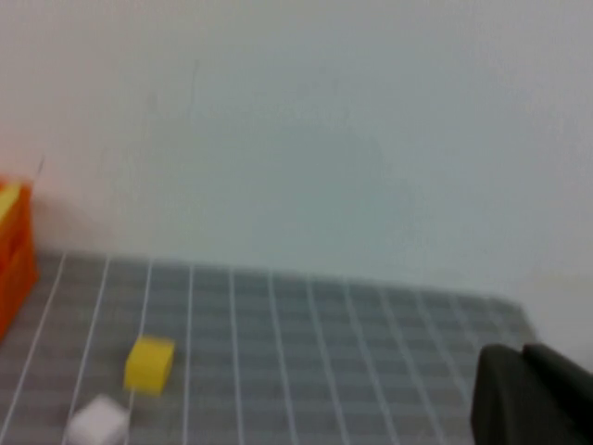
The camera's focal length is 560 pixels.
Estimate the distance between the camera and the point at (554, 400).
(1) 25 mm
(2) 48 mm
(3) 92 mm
3
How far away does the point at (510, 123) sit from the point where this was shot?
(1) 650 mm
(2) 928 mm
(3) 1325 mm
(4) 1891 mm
1
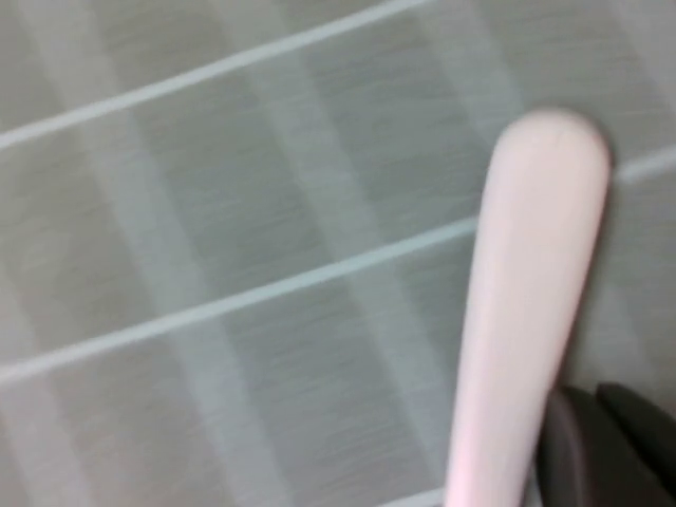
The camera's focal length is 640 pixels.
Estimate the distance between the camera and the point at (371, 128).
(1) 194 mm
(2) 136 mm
2
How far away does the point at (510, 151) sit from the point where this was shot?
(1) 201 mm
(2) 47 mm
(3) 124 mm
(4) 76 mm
3
